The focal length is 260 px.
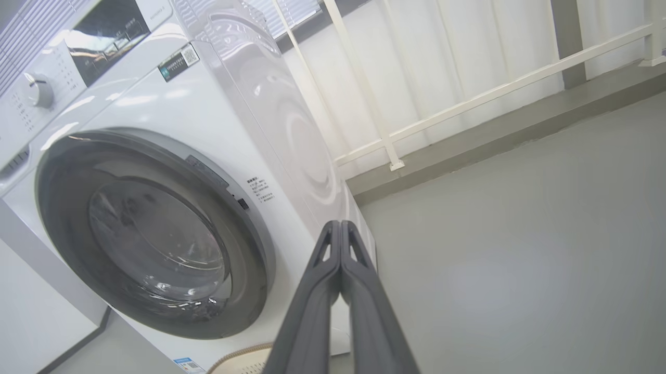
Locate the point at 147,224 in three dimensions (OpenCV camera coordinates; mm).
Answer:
(-401, 36, 550)

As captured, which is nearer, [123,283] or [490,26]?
[123,283]

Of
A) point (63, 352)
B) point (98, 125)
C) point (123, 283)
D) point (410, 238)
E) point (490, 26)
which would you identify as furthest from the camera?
point (63, 352)

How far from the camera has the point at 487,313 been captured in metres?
0.567

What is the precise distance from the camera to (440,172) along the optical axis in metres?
1.188

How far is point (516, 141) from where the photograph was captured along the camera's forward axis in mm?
1084

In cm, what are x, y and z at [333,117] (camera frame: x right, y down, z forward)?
(0.9, -45.9, 129.5)

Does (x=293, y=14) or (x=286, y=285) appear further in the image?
(x=293, y=14)

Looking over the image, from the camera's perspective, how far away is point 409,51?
112.7 centimetres

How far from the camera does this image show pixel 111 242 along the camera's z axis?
0.552m

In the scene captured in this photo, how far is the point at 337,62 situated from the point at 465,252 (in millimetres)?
994

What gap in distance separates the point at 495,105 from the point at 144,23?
4.765 feet

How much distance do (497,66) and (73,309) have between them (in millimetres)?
2453

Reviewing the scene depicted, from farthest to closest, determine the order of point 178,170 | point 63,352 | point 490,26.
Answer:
1. point 63,352
2. point 490,26
3. point 178,170

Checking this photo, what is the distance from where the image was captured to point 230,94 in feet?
1.254

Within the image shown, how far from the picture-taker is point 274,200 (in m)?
0.440

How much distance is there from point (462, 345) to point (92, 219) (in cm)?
81.6

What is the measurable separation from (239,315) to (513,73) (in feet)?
4.639

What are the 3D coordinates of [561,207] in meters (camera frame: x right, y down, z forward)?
(0.659, 0.000, 0.713)

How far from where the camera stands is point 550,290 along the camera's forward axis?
0.541m

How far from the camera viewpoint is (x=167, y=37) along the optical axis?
1.121 feet

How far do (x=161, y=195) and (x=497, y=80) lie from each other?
1370mm
